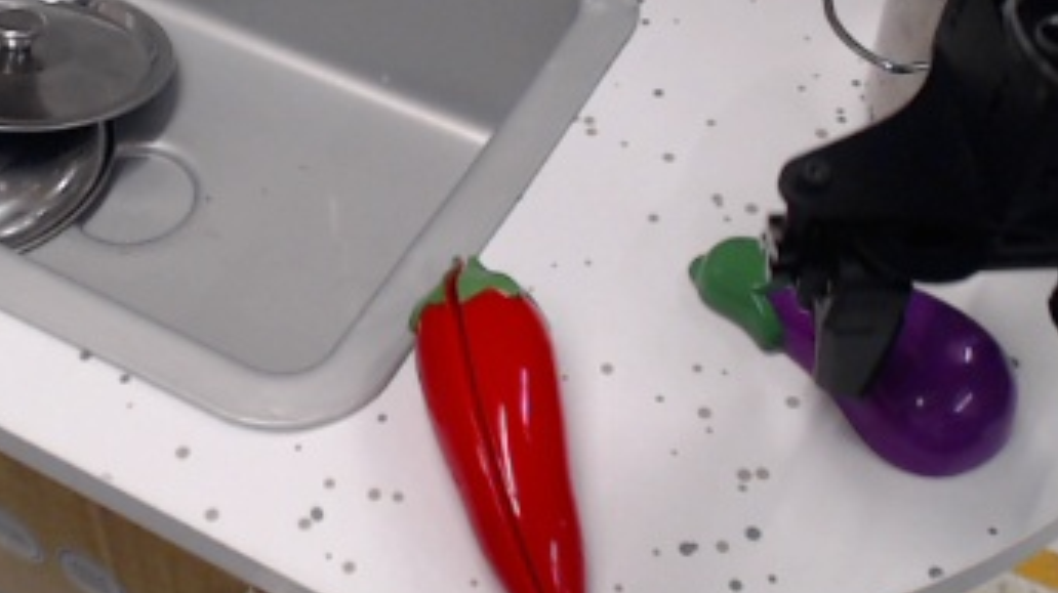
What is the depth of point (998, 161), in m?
0.34
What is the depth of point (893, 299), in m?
0.36
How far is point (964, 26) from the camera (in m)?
0.36
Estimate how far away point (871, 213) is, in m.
0.35
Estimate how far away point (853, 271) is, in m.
0.35
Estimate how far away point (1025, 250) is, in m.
0.37
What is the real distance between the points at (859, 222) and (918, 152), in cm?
1.7
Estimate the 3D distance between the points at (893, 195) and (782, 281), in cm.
3.1
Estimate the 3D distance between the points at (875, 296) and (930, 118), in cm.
3.6
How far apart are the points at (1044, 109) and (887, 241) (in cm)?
4.8
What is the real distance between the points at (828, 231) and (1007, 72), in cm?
4.8
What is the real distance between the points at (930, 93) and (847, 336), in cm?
5.0
